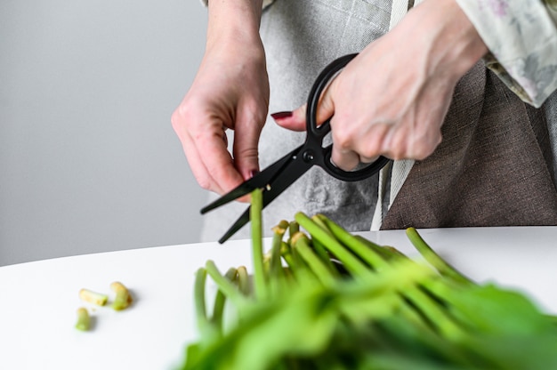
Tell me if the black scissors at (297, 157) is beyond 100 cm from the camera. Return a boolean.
false

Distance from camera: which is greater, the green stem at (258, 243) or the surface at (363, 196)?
My answer is the surface at (363, 196).

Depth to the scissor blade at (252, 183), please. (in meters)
Looks like 0.691 m.

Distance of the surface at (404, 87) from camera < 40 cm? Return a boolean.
false

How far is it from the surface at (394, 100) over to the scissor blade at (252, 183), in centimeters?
Around 11.9 cm.

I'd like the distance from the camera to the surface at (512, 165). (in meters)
Estimated at 0.766 m.

